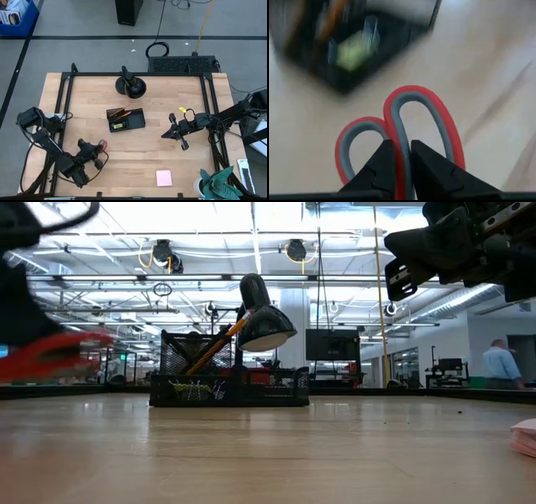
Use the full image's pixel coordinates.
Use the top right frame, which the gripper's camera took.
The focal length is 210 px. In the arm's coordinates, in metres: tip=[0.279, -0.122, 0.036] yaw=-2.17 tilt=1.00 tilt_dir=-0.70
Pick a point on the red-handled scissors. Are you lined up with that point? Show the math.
Red-handled scissors: pixel (423, 122)
Where the gripper would land if lowered straight down: (402, 146)
Offset right in the image ≈ 0.038 m
Offset up in the image ≈ 0.060 m
Image right, in the arm's axes = (cos(yaw), sin(yaw)) = (cos(-2.17), sin(-2.17)) = (-0.564, -0.826)
Image up, in the arm's axes = (-sin(yaw), cos(yaw)) = (0.826, -0.564)
Move = offset right × image right + offset up × image up = 0.038 × (-0.564, -0.826) + 0.060 × (0.826, -0.564) = (0.028, -0.065) m
New position = tip + move = (0.279, -0.122) + (0.028, -0.065) = (0.307, -0.187) m
Distance to move = √(0.028² + (-0.065)²) = 0.071 m
Lined up (within 0.02 m)? 0.071 ≥ 0.02, so no
